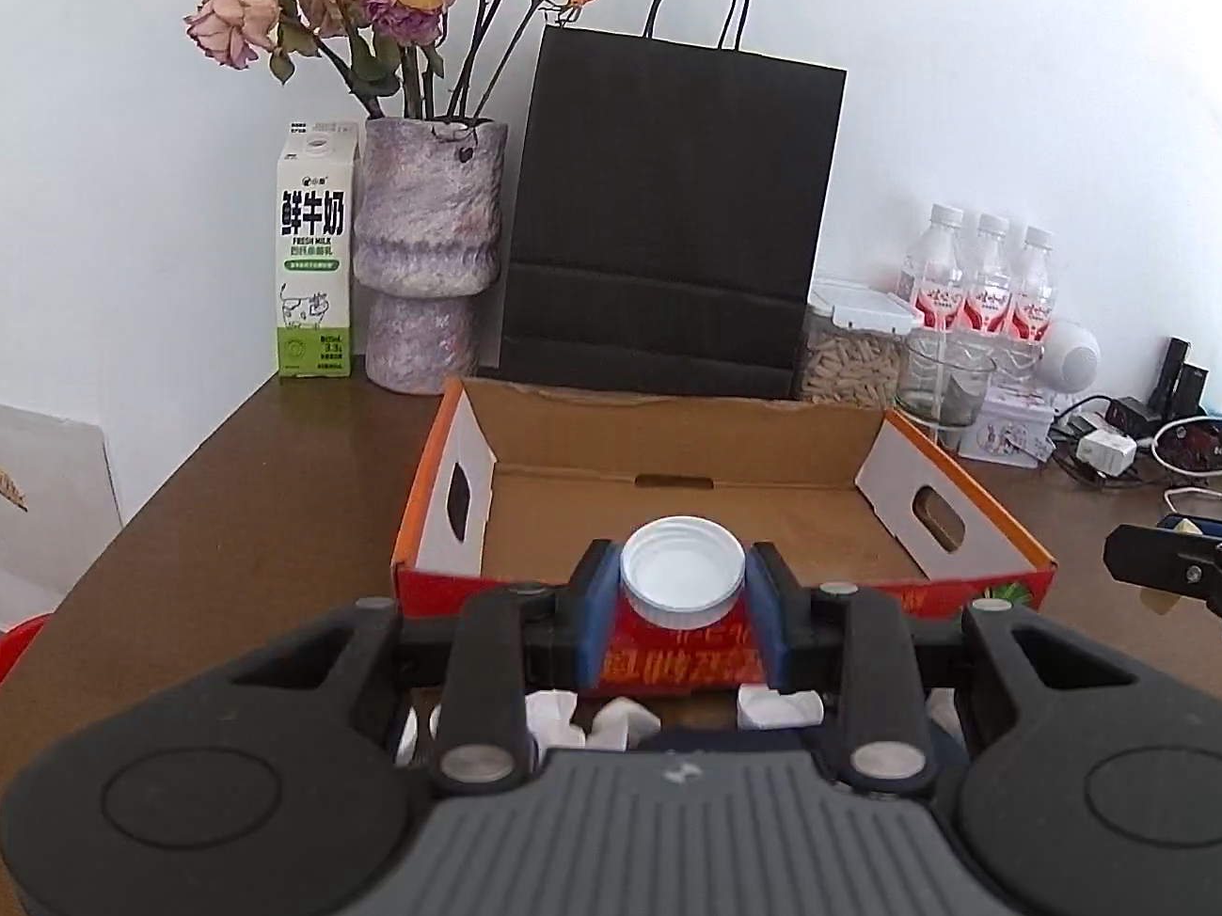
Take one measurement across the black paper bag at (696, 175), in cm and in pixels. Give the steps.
Physical size ≈ 24.8 cm
Opposite edges: (525, 147), (824, 196)
Apparent size = √((824 - 525)² + (196 - 147)²) = 303 px
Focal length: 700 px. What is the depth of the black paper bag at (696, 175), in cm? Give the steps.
Depth = focal length × physical size / apparent size = 700 × 24.8 / 303 = 57.3 cm
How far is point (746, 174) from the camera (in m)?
0.555
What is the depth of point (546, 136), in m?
0.535
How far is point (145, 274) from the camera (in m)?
0.629
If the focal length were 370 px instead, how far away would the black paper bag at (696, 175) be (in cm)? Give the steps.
Depth = focal length × physical size / apparent size = 370 × 24.8 / 303 = 30.3 cm
